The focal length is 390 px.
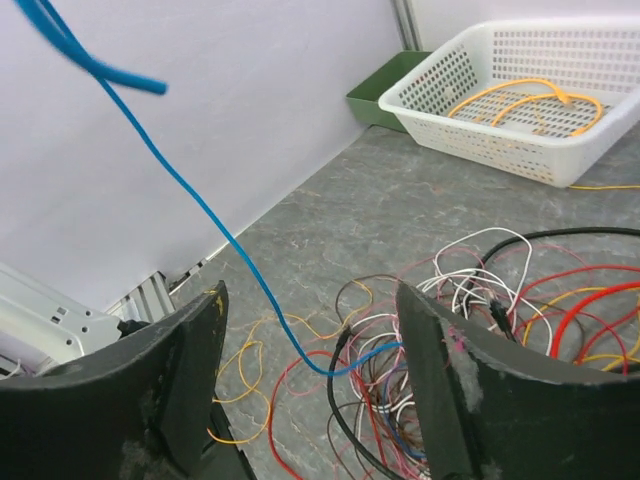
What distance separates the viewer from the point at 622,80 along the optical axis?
0.547 meters

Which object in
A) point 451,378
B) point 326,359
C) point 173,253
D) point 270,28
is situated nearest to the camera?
point 451,378

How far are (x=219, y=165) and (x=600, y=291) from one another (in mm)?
635

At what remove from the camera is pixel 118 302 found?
767mm

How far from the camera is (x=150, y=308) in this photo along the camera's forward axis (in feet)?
2.328

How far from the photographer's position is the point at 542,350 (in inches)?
15.18

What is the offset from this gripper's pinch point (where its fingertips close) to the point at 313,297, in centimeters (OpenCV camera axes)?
(-0.5, 6.1, 41.4)

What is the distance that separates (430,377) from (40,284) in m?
0.435

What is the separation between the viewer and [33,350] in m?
0.697

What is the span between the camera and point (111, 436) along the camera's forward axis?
0.208ft

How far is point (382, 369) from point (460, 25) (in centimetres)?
66.1

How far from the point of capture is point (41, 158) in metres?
0.605

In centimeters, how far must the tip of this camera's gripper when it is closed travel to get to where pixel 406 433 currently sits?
30.2

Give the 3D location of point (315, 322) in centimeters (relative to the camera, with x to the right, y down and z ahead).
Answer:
(-0.4, 11.1, 53.1)

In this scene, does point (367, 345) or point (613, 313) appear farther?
point (367, 345)

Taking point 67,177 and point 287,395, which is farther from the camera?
point 67,177

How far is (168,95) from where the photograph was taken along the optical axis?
2.200 feet

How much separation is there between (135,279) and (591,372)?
0.814 metres

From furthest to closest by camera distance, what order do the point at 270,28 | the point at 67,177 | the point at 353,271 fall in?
1. the point at 270,28
2. the point at 67,177
3. the point at 353,271

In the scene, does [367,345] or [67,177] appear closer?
[367,345]

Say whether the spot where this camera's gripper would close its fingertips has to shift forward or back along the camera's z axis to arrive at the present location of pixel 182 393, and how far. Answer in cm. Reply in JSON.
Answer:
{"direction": "back", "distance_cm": 5.2}

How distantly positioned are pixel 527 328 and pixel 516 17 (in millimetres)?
533

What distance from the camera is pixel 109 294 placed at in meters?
0.755

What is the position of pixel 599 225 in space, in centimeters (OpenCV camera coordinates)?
(32.7, -1.8, 44.9)

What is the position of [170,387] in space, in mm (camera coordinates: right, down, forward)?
(-34, 33, 88)

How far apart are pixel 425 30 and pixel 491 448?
0.904m

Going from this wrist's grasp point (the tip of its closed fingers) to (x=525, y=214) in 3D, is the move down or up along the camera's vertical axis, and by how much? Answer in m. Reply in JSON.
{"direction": "up", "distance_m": 0.055}
